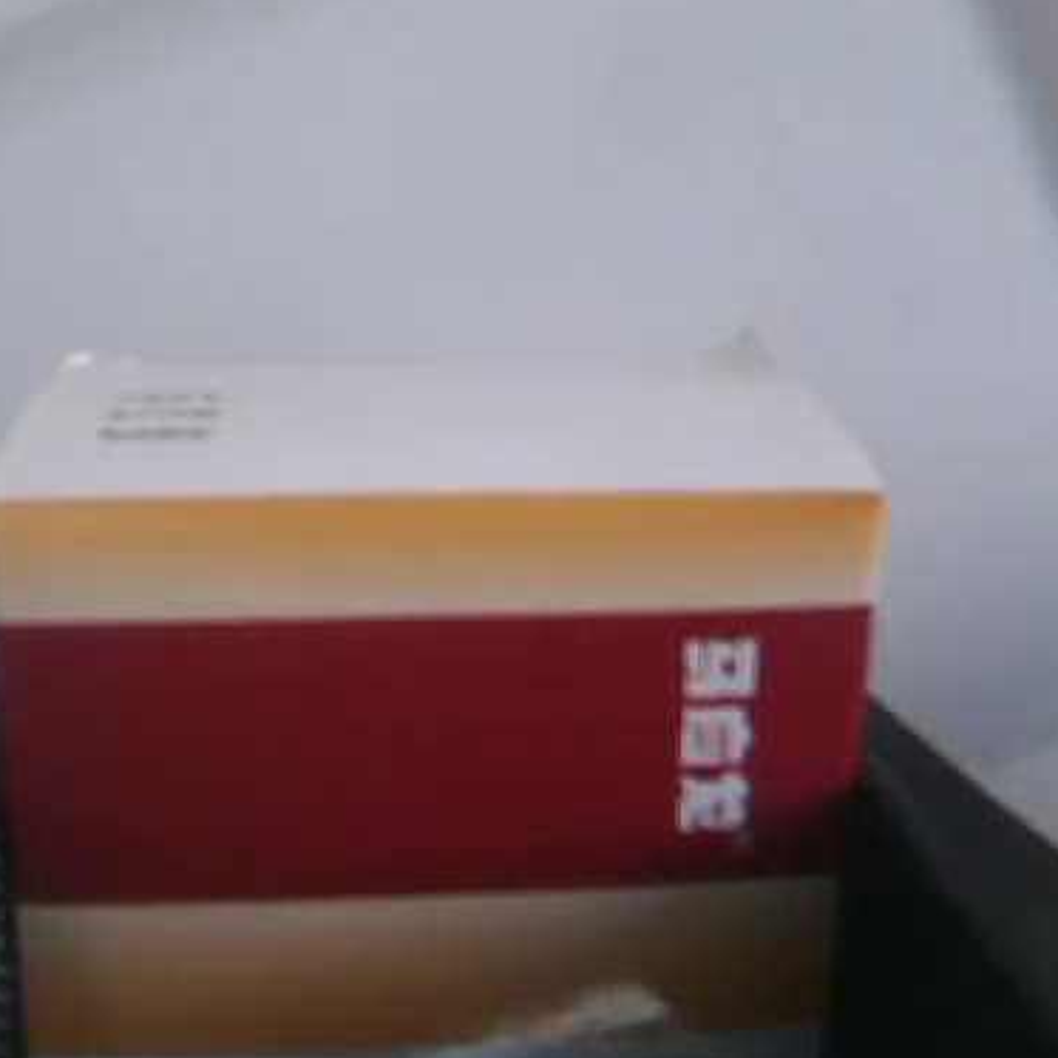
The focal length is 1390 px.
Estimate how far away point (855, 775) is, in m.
0.095
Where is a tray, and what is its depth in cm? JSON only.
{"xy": [611, 63], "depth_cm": 22.3}
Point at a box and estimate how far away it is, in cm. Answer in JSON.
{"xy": [426, 696], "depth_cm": 9.0}
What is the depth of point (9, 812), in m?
0.091
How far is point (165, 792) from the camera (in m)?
0.090
